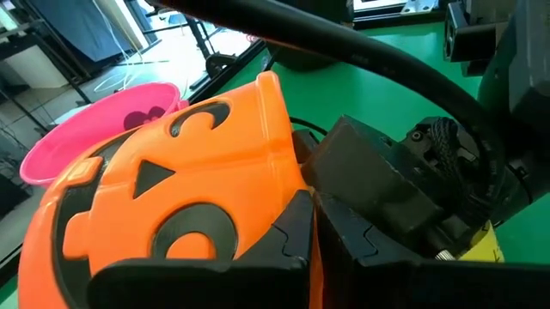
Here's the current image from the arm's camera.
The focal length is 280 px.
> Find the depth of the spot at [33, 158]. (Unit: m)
0.258
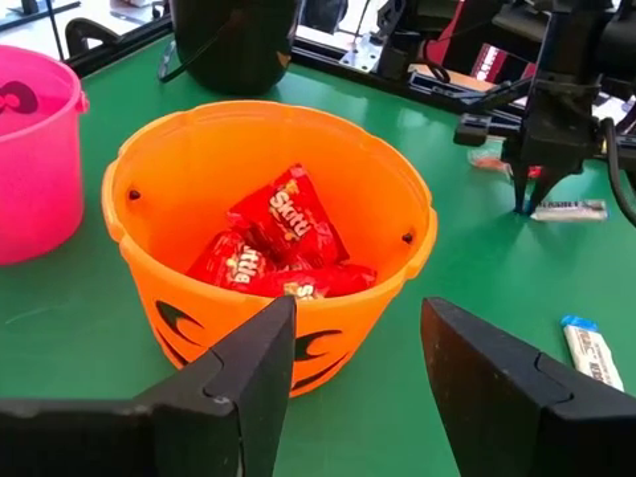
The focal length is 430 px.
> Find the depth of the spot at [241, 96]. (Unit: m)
0.570
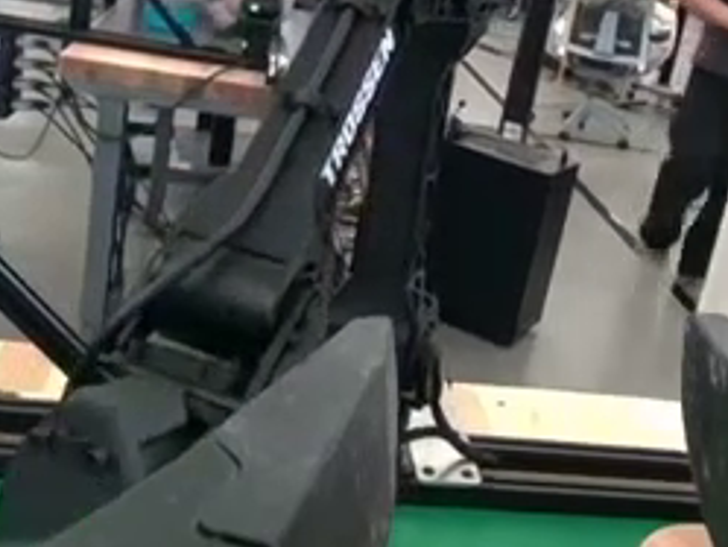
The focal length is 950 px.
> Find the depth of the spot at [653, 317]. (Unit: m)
3.308
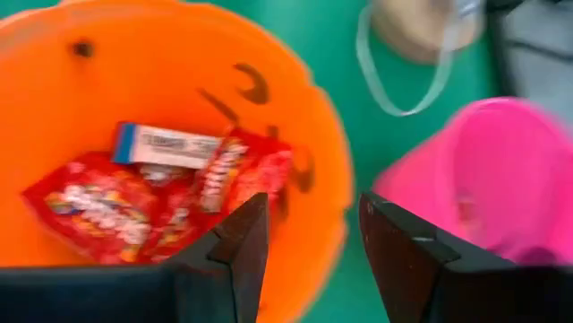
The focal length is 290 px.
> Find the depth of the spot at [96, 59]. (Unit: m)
0.162
